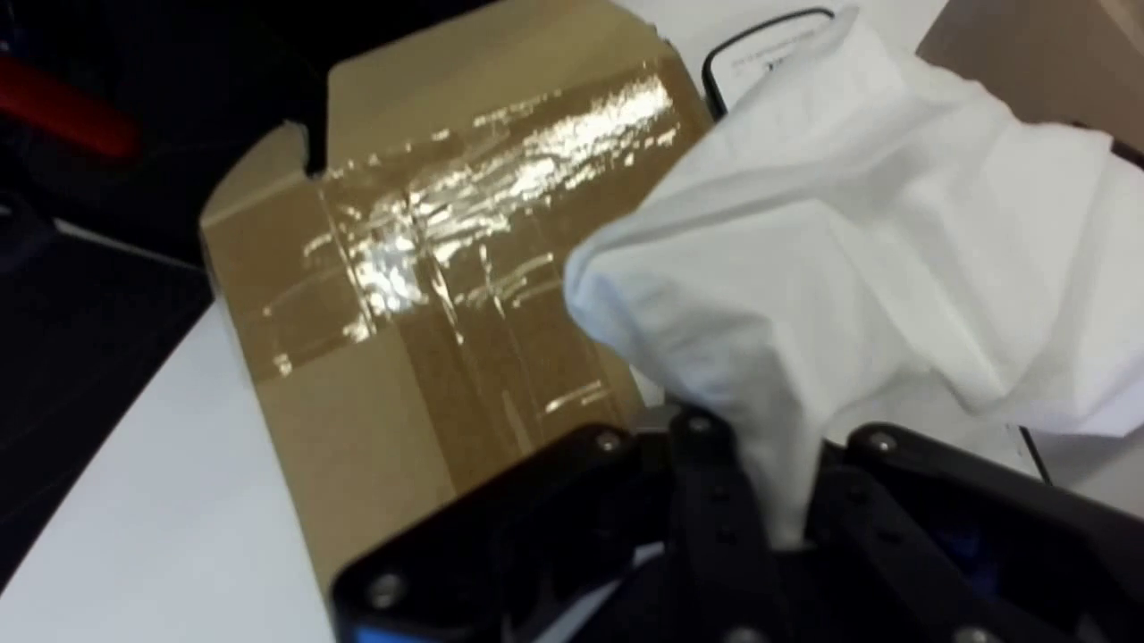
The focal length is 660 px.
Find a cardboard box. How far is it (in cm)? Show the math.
Pixel: (438, 322)
Opposite edges: (251, 373), (711, 120)
Apparent size = sqrt((711 - 251)^2 + (373 - 120)^2) = 525 px
Actual size ≈ 15.6 cm
Distance from the camera = focal length * actual size / apparent size = 660 * 15.6 / 525 = 19.6 cm
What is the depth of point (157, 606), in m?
0.261
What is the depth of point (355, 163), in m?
0.197
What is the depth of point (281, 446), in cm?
18.5
